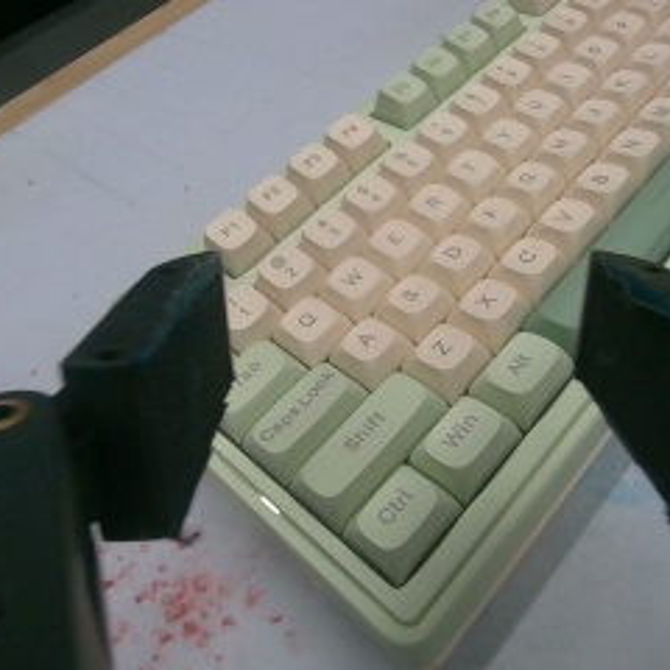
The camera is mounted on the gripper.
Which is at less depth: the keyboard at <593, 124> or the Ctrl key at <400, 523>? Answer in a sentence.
The Ctrl key is closer.
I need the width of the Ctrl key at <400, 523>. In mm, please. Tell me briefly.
The Ctrl key at <400, 523>: about 22 millimetres.
